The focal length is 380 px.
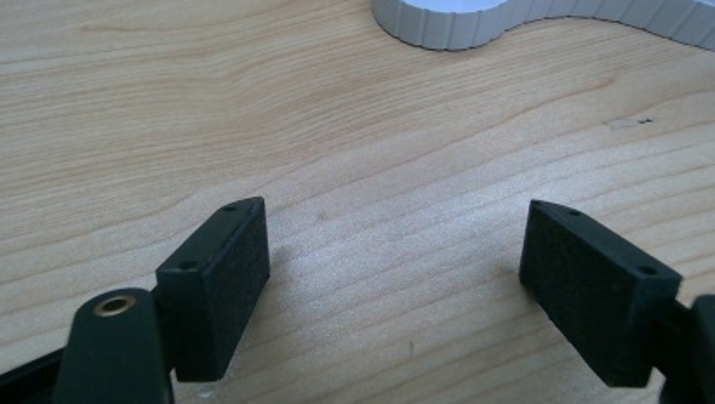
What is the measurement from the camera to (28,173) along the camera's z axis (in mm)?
162

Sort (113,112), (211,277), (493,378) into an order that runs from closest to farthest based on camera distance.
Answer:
(211,277), (493,378), (113,112)

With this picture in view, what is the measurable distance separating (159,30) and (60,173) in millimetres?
96

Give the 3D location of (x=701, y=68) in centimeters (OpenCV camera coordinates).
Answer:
(18.8, -7.3, 20.5)

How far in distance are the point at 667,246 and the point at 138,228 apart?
21.6 cm

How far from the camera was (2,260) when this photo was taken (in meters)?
0.143

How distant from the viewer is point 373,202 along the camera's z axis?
0.524 feet

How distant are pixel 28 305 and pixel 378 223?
0.131 m

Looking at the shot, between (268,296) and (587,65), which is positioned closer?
(268,296)

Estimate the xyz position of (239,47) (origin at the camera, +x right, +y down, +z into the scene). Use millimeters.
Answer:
(-64, -83, 203)

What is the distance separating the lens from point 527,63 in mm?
205

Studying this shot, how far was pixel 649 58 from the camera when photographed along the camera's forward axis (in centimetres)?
20.8

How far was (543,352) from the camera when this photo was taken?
13.4 centimetres

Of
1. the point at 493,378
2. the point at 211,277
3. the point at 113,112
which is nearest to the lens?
the point at 211,277

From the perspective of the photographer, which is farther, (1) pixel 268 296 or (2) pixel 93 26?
(2) pixel 93 26

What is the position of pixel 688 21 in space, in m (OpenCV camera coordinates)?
(0.182, -0.099, 0.206)

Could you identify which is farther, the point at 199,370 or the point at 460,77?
the point at 460,77

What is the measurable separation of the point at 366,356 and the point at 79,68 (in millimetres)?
198

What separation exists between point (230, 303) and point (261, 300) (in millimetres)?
61

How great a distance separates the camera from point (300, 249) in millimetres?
148

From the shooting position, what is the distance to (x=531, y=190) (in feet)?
0.546

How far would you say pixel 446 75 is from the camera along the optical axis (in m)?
0.199

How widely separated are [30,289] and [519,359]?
0.179 metres
